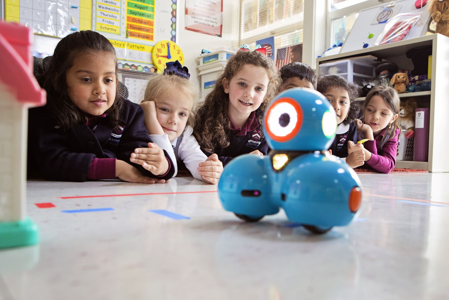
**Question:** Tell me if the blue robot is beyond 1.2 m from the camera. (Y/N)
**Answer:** N

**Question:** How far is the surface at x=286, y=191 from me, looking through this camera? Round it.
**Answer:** 0.60 m

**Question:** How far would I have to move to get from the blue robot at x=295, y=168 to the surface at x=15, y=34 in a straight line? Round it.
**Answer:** 0.30 m

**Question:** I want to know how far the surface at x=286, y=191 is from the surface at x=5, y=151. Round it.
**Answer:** 0.28 m

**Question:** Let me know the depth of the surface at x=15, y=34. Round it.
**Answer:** 0.54 m

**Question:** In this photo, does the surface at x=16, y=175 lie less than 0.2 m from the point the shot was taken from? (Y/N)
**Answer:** N

